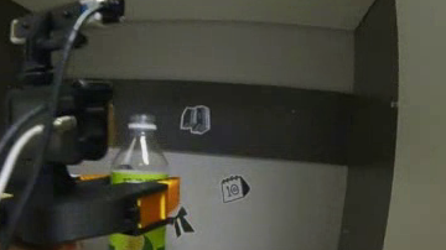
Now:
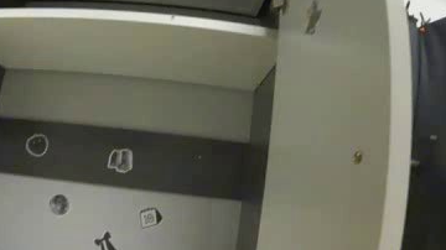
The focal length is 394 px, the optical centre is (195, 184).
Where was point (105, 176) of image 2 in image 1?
[177, 140]
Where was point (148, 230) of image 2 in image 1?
[232, 205]
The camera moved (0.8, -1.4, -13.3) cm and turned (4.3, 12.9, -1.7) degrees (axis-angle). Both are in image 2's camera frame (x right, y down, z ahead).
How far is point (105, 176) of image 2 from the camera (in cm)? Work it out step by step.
In image 1: (177, 140)
Lens distortion: too large to triangulate
Depth ≈ 65.0 cm
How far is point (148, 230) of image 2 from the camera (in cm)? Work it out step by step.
In image 1: (232, 205)
Lens distortion: too large to triangulate
Depth ≈ 65.2 cm
